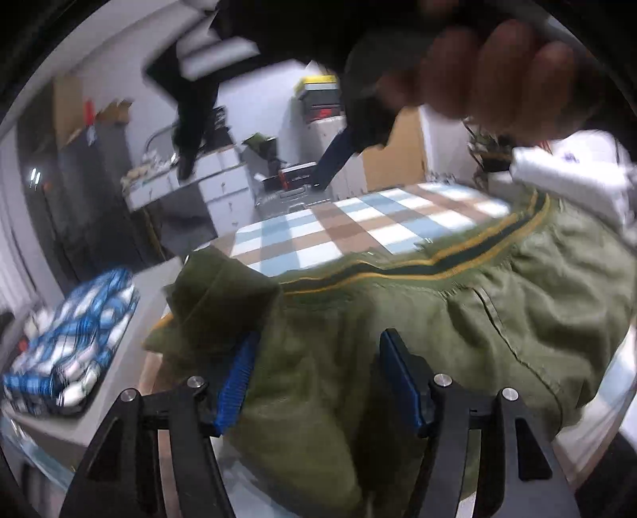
**Pixel 505,369 vs pixel 162,249: is the first one nearer the camera?**
yes

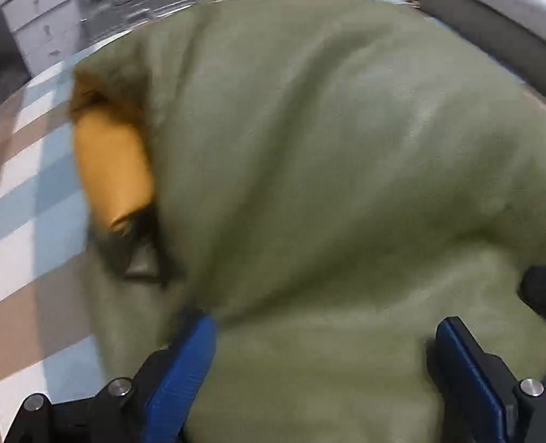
**Pixel 113,23 vs pixel 377,295: is the first one nearer the camera?**
no

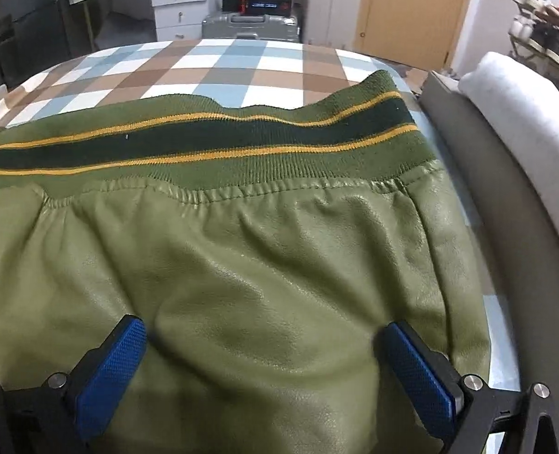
**Pixel 89,220 vs pixel 103,100: is the first one nearer the camera?**
yes

